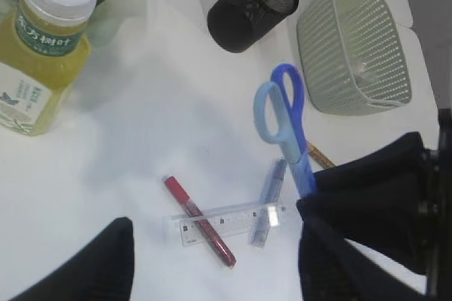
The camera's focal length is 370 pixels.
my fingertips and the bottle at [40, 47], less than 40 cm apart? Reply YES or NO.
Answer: YES
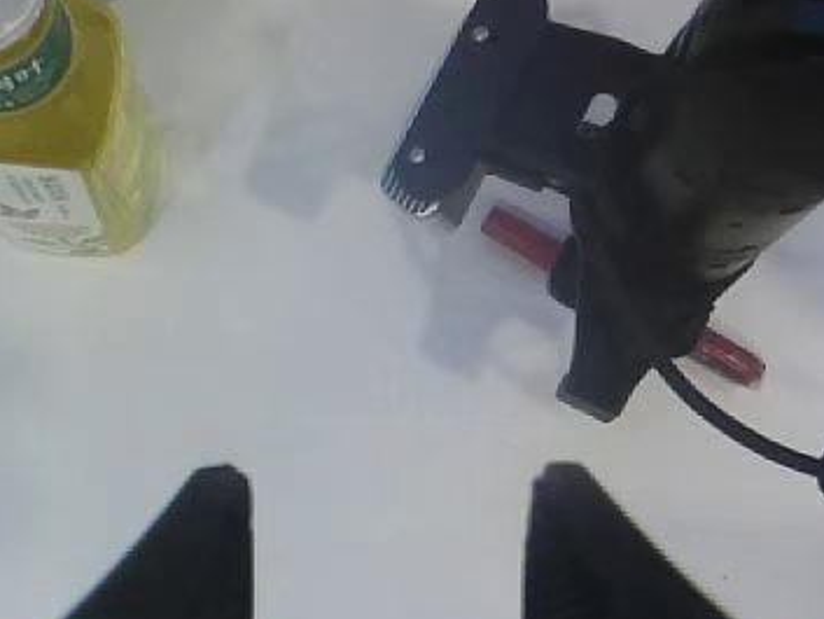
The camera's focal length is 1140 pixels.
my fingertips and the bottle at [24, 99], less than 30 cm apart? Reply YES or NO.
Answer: YES
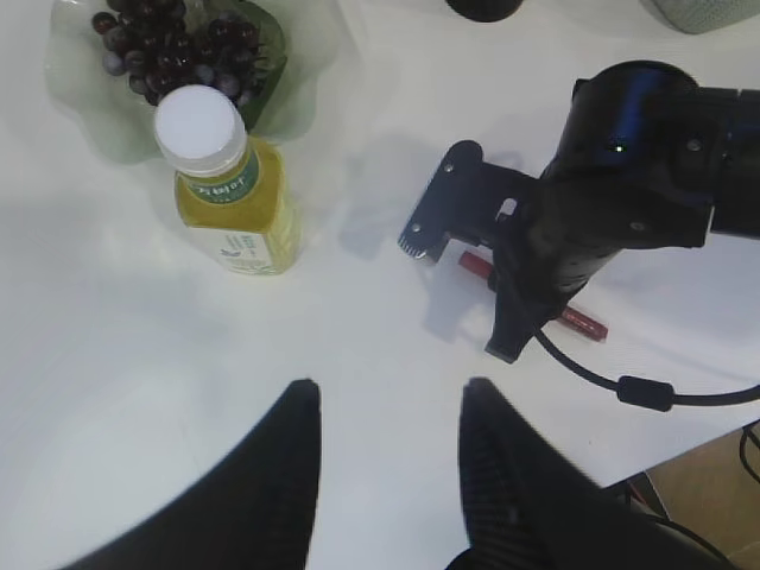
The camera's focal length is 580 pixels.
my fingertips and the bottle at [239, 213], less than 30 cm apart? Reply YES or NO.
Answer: YES
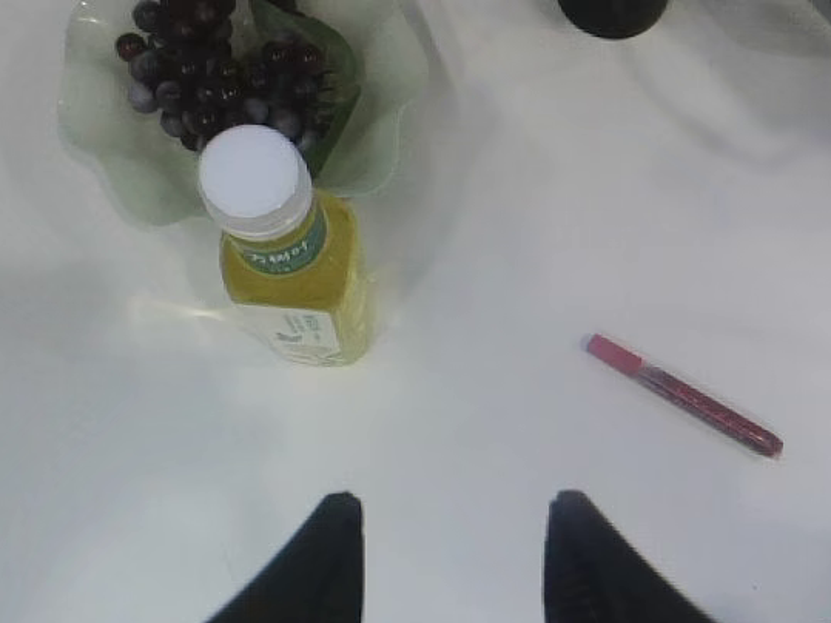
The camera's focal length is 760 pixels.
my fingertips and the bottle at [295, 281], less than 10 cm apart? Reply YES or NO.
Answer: NO
